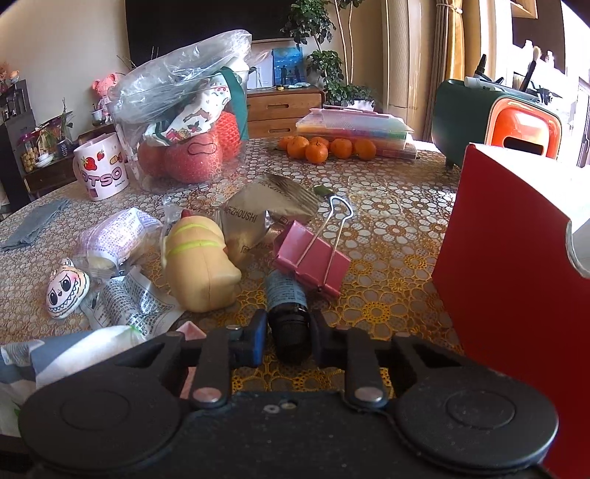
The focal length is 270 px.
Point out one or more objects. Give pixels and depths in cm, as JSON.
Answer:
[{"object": "table", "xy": [398, 228], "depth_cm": 25.4}]

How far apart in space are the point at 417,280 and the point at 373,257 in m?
0.043

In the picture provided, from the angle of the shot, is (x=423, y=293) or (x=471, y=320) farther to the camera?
(x=423, y=293)

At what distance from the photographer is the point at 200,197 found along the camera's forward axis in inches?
13.20

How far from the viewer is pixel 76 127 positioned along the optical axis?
161.3cm

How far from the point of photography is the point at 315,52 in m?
1.354

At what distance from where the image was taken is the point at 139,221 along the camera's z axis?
0.226m

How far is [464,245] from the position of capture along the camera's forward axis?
0.147 m

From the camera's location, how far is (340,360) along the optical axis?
0.308ft

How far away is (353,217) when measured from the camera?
0.273 m

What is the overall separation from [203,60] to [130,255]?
288 mm

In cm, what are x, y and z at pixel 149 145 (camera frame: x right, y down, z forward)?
(-19.6, -14.9, 33.2)

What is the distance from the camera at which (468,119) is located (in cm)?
27.2

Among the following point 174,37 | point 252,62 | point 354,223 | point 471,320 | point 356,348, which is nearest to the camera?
point 356,348

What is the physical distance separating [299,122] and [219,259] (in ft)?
1.165

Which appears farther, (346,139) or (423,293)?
(346,139)

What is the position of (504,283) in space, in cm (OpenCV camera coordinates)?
(11.1, 1.6, 10.9)

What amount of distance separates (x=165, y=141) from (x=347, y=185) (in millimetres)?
246
